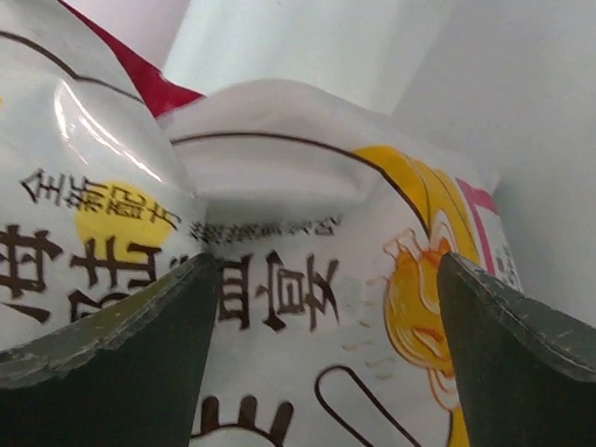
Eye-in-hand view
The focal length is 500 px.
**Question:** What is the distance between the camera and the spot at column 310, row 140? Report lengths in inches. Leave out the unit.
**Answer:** 6.4

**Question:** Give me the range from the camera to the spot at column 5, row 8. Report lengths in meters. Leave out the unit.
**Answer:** 0.134

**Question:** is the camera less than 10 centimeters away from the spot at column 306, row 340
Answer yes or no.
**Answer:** no

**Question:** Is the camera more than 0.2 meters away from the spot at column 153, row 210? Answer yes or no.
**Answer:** no

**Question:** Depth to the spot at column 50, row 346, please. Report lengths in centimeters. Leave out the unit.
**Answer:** 8.3

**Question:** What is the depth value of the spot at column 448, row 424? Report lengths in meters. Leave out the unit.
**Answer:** 0.168

